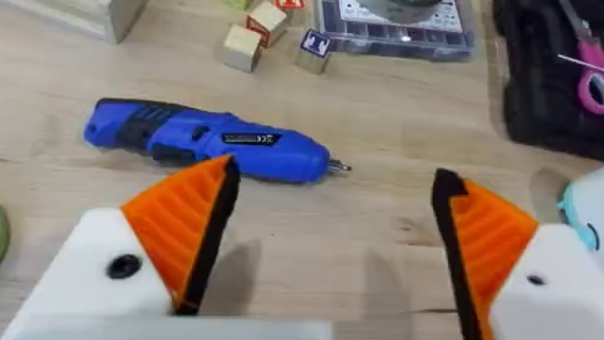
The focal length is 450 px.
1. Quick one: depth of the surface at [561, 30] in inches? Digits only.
19.5
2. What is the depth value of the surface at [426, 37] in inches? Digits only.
19.1
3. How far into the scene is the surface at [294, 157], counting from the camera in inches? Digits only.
15.3
